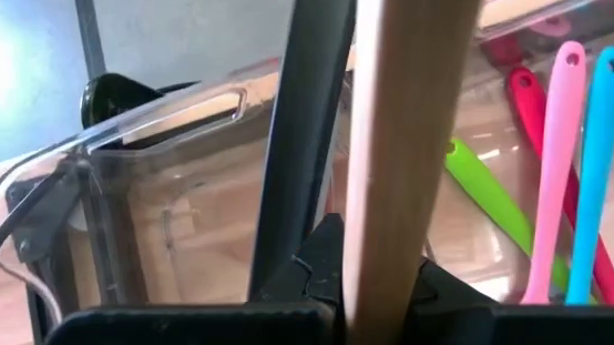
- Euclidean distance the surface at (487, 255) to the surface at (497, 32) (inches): 5
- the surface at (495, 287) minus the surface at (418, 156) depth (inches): 6
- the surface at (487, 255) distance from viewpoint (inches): 8
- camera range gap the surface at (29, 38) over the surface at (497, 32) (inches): 45
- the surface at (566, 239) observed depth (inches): 8
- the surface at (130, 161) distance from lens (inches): 10
